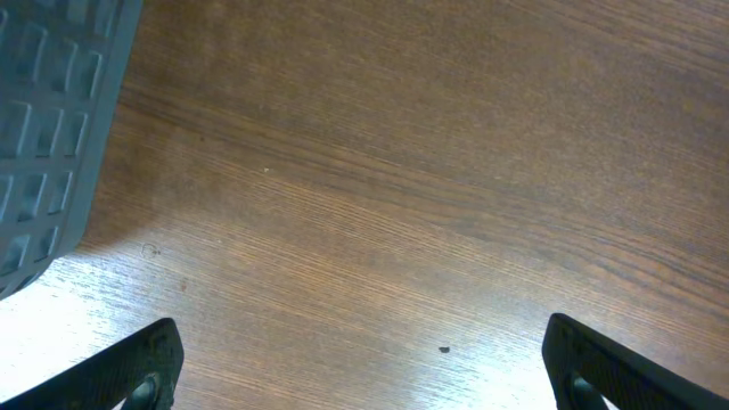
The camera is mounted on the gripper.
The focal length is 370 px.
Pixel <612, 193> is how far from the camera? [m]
That's 0.287 meters.
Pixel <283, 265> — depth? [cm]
Approximately 28.4 centimeters.
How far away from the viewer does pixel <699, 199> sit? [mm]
289 millimeters, roughly.
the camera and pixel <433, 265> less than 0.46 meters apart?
yes
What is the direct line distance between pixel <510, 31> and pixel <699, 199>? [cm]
Straight line: 20.1 centimeters.
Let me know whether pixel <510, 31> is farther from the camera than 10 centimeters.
yes
